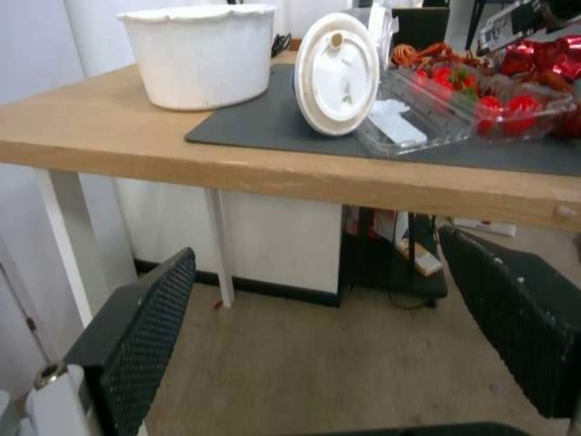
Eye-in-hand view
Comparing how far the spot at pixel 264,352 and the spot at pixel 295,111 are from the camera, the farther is the spot at pixel 264,352.
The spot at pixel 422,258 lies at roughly 122.1 cm from the camera.
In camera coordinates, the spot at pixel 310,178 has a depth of 26.8 cm.
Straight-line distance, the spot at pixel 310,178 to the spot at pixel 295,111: 14.9 cm.
